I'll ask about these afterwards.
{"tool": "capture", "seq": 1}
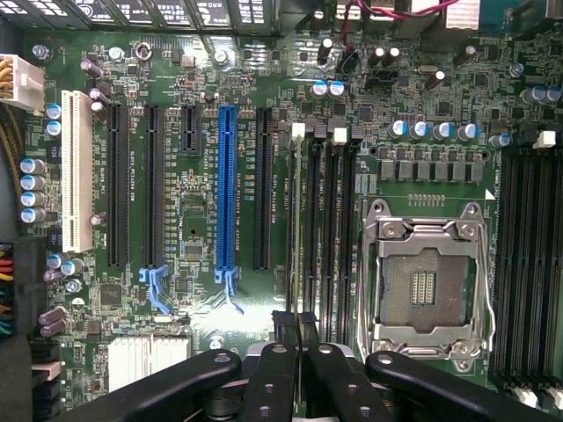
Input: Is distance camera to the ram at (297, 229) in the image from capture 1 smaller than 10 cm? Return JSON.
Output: {"result": false}
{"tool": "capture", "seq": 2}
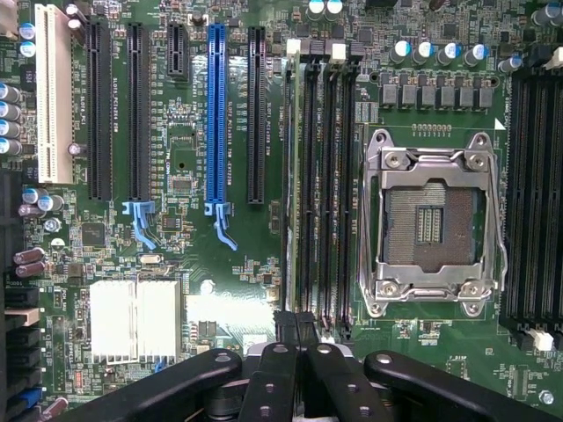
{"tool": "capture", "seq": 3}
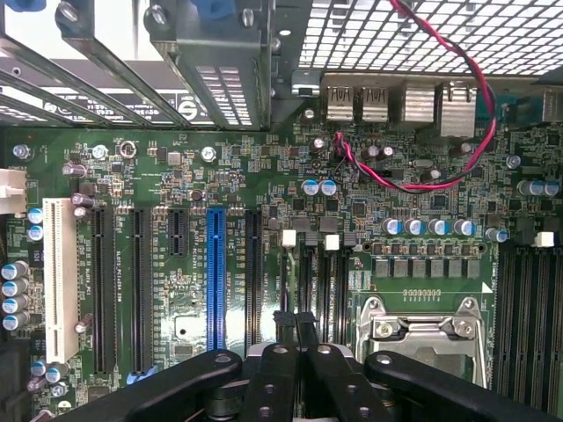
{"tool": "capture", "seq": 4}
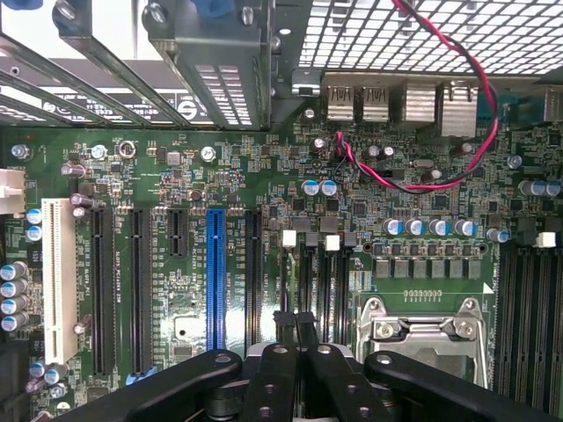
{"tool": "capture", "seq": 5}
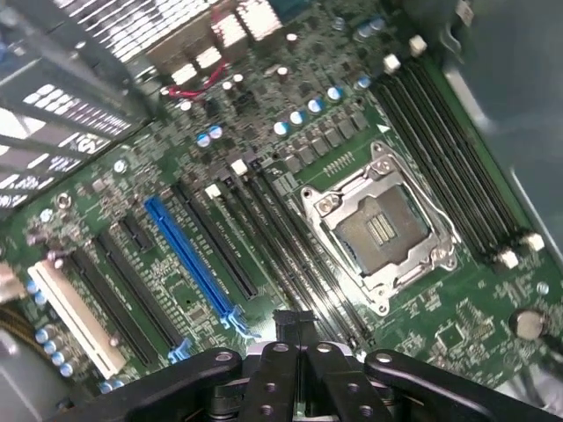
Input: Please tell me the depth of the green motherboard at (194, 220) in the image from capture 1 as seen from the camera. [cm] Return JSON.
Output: {"result_cm": 19.9}
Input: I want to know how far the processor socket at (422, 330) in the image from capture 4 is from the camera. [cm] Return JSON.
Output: {"result_cm": 19.1}
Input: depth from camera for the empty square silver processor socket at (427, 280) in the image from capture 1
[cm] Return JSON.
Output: {"result_cm": 20.2}
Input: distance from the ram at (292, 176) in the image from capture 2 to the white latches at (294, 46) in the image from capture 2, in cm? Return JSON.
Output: {"result_cm": 6.3}
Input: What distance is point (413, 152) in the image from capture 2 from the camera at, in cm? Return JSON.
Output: {"result_cm": 18.5}
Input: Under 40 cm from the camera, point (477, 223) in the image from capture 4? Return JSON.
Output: {"result": true}
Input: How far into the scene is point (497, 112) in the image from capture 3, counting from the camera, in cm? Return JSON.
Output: {"result_cm": 18.8}
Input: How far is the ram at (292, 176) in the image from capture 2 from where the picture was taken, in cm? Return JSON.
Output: {"result_cm": 18.4}
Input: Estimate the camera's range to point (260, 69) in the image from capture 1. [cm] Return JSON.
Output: {"result_cm": 19.6}
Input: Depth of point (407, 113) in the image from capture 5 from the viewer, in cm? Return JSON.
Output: {"result_cm": 22.7}
